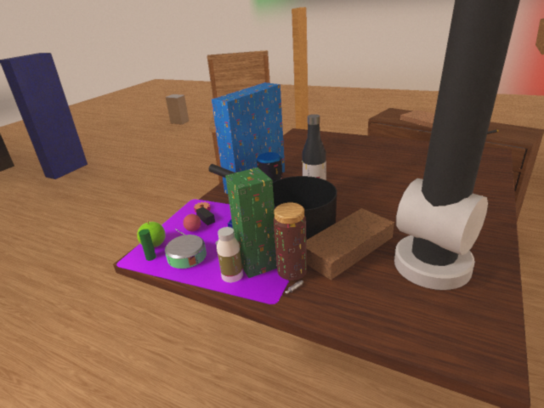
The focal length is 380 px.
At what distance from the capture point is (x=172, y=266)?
801mm

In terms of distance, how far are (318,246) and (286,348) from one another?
843 millimetres

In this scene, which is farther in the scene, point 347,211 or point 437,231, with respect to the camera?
point 347,211

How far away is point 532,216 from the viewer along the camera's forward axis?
214.4cm

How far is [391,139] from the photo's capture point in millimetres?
1378

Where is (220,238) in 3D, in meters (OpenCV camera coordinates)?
(-0.097, 0.065, 0.714)

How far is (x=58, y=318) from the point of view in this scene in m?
1.687

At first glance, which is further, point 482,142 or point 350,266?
point 350,266

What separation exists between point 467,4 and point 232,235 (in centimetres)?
51.8

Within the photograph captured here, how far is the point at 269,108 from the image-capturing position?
1.056 meters

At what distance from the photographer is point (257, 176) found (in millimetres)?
699

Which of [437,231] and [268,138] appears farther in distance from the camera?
[268,138]

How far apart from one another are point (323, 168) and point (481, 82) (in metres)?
0.450

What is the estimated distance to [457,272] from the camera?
2.253ft

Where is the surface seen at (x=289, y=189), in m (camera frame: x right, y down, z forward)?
(0.044, -0.037, 0.951)

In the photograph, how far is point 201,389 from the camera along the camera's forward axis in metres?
1.336

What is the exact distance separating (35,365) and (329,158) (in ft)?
4.508

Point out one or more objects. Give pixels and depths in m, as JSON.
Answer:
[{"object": "jar", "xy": [291, 240], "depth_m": 0.693}, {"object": "ball", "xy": [191, 223], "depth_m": 0.900}, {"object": "box", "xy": [347, 242], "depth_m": 0.774}]
